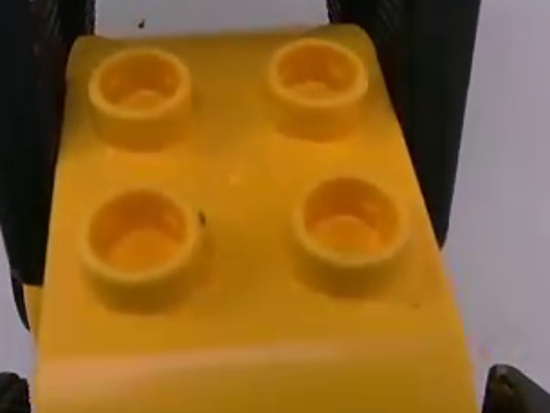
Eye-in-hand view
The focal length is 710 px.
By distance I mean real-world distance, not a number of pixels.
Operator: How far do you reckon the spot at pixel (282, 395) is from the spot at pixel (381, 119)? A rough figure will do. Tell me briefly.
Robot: About 3 cm apart.
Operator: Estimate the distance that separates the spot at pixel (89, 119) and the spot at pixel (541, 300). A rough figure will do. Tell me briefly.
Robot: About 9 cm.
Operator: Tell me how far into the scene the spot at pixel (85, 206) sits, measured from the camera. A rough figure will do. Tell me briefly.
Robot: Roughly 6 cm from the viewpoint.
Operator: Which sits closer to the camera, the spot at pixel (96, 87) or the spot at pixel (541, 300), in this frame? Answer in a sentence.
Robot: The spot at pixel (96, 87) is closer to the camera.
